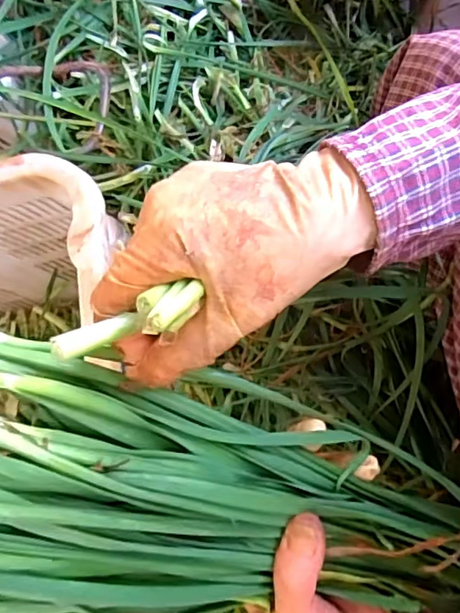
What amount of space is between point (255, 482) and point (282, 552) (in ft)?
0.108

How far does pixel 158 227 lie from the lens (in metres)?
0.208

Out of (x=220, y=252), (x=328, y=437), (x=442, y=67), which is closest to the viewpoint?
(x=220, y=252)

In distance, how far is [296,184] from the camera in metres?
0.216

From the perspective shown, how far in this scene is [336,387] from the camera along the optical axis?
0.480 metres

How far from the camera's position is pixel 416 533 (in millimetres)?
281

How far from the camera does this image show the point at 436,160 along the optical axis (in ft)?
0.684

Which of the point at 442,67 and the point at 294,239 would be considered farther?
the point at 442,67

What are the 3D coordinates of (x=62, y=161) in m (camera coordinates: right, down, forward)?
(-0.150, -0.142, 0.500)

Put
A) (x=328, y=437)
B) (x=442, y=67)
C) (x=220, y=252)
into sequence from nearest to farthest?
(x=220, y=252) < (x=328, y=437) < (x=442, y=67)

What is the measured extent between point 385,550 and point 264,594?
0.065 m

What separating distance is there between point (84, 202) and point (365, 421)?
0.323 m

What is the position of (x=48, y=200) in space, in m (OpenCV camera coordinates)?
(-0.184, -0.121, 0.576)

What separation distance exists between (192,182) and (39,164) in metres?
0.330

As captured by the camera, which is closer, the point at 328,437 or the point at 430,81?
the point at 328,437

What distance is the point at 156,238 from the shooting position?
20.9 centimetres

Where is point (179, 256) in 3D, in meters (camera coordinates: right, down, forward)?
(-0.018, -0.022, 0.209)

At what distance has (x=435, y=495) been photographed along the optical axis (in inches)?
18.06

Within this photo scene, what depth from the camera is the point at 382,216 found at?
21.0 centimetres

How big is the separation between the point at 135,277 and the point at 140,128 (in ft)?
1.330

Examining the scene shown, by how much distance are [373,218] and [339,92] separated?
41.9 centimetres

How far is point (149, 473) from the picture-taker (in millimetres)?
239
